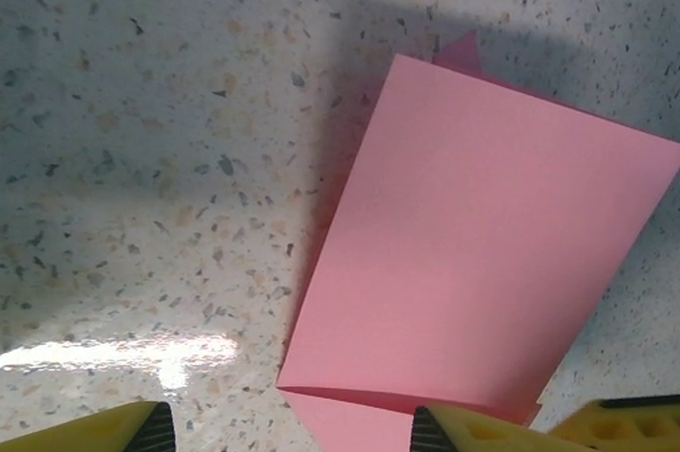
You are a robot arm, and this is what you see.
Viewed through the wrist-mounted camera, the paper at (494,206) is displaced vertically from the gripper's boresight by 1.6 cm up.
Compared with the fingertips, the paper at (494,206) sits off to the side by 5.4 cm to the right.
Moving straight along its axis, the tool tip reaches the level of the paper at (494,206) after 6.3 cm.
